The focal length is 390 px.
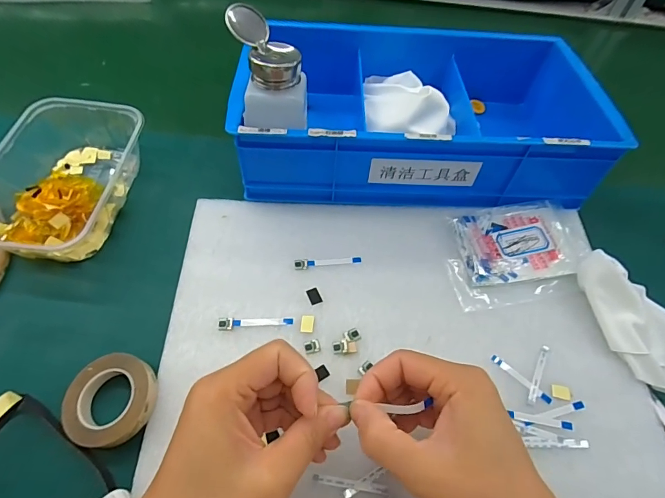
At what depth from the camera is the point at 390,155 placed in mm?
345

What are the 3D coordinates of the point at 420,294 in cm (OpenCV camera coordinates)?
(7.7, 4.0, 34.0)

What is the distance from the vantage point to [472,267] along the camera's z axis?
348mm

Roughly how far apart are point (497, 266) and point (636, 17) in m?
0.61

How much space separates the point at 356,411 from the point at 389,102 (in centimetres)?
30.7

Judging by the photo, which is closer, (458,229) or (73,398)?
(73,398)

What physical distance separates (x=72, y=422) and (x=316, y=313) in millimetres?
188

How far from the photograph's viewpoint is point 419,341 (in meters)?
0.32

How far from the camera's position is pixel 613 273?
1.079ft

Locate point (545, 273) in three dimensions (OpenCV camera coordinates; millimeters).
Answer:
(191, 22, 351)

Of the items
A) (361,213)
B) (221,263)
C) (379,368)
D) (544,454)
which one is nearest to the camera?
(379,368)

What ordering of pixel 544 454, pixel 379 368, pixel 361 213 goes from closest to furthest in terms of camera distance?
pixel 379 368, pixel 544 454, pixel 361 213

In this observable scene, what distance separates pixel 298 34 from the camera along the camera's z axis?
0.44 m

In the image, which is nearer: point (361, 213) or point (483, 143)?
point (483, 143)

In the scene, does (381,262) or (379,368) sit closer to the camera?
(379,368)

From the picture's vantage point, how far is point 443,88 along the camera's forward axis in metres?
0.48

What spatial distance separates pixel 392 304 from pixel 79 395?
0.812ft

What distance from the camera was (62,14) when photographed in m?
0.61

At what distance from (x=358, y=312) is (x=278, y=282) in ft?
0.24

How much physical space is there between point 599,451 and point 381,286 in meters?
0.20

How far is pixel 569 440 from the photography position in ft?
0.93

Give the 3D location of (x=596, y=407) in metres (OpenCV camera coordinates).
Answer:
(0.200, 0.120, 0.296)

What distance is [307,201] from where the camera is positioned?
38.8 cm
